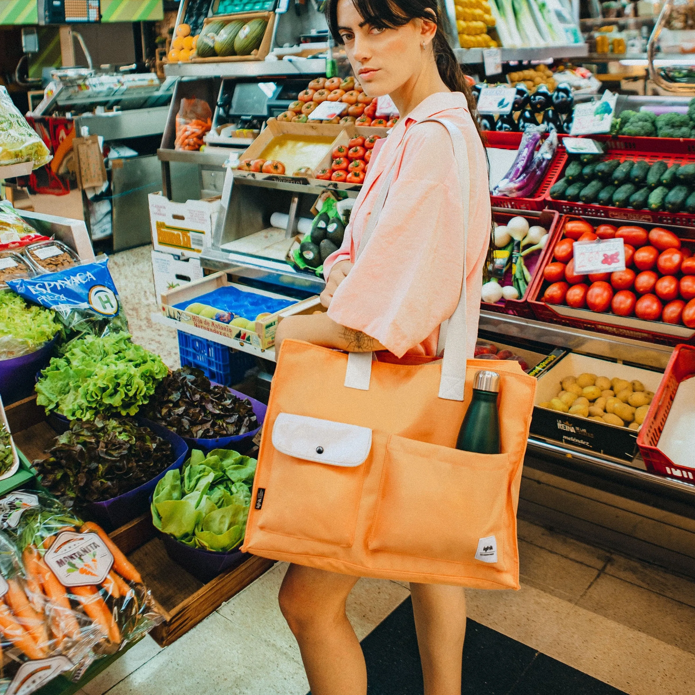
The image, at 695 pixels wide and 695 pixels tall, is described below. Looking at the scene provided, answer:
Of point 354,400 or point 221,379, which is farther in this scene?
point 221,379

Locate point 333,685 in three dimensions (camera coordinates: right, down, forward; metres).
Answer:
(-0.03, 0.80, 1.52)

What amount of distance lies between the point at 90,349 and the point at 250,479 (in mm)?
729

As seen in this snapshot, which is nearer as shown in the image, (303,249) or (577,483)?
(577,483)

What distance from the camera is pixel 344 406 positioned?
1.30m

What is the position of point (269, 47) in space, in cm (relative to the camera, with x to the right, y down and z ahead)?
(-53, -207, 446)

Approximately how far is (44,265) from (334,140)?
1.79m

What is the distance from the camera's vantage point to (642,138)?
9.27ft

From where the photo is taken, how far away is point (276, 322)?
9.58 feet

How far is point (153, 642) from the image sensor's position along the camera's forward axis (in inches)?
92.1

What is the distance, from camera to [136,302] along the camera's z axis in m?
5.58

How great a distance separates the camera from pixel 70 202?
6682 mm

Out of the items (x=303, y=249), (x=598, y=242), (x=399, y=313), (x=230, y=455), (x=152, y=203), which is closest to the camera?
(x=399, y=313)

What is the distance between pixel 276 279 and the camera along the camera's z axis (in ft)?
11.2

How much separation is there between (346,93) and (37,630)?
339 cm

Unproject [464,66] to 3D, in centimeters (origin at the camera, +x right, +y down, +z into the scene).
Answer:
(81, -195, 448)

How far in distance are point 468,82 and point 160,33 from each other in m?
10.4

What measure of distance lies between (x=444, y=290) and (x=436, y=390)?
0.66 feet

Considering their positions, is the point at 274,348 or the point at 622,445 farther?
the point at 274,348

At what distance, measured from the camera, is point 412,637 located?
90.0 inches

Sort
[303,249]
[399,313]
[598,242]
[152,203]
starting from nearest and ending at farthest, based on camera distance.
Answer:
[399,313] < [598,242] < [303,249] < [152,203]

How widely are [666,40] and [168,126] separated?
3.84 metres

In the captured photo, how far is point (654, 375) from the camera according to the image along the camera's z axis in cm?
266
